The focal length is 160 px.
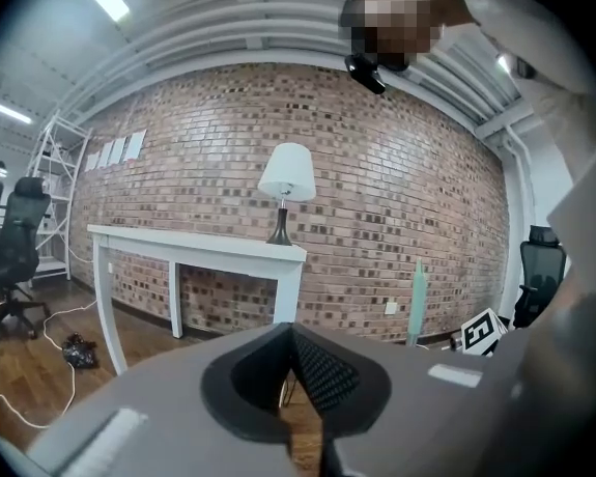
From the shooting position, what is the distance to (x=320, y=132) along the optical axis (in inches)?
39.04

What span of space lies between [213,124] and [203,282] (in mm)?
1154

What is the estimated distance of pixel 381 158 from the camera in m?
1.02

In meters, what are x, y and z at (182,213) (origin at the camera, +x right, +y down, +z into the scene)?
(-0.783, -0.183, 0.909)

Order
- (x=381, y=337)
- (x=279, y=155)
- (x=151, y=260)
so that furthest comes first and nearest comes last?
1. (x=381, y=337)
2. (x=151, y=260)
3. (x=279, y=155)

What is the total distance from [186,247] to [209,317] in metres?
0.85

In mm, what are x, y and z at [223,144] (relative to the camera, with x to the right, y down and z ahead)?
(-513, -667, 939)

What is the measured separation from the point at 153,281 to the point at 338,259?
1349 mm

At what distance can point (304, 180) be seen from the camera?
499 millimetres

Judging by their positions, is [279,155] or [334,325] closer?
[279,155]

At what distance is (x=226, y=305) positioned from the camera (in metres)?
0.92

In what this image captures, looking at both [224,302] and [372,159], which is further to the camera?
[372,159]

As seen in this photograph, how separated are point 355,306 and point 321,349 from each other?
106.9cm

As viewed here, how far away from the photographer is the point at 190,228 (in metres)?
0.91

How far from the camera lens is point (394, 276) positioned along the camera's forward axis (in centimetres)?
100.9

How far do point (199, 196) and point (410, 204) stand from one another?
1.51 metres

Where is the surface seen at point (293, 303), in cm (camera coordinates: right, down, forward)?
(-0.9, 15.1, 34.5)

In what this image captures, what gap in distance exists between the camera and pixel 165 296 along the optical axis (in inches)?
34.58

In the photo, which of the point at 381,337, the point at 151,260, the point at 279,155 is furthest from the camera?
the point at 381,337

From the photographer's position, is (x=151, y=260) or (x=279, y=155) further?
(x=151, y=260)

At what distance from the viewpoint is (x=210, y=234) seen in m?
0.92

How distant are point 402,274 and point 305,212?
836 millimetres

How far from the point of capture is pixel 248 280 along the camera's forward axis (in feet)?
3.05
